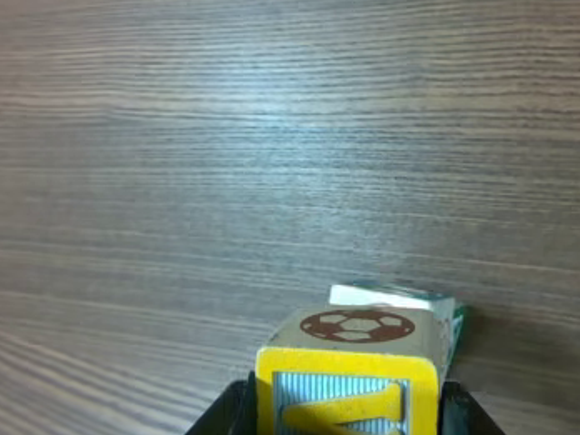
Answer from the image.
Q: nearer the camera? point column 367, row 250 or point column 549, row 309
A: point column 549, row 309
